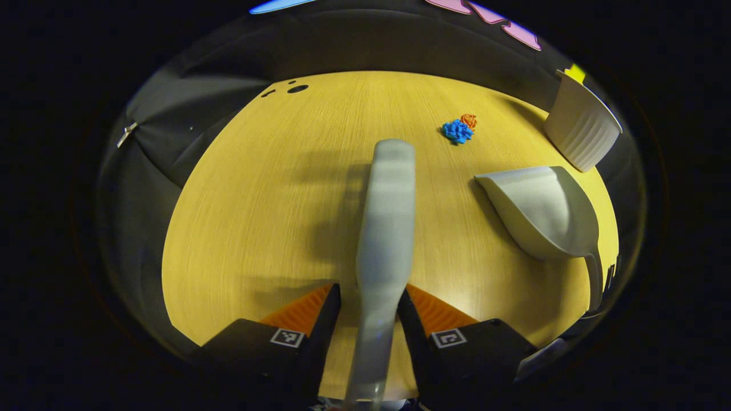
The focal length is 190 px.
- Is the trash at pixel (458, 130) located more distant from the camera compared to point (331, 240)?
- yes
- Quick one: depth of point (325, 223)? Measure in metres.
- Its depth is about 0.17 metres.
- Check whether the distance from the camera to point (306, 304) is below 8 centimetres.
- no
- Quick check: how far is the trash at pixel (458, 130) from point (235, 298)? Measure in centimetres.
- Roughly 37 centimetres in a straight line.
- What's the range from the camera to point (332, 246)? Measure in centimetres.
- About 16 centimetres.
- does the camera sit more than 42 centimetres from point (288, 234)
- no
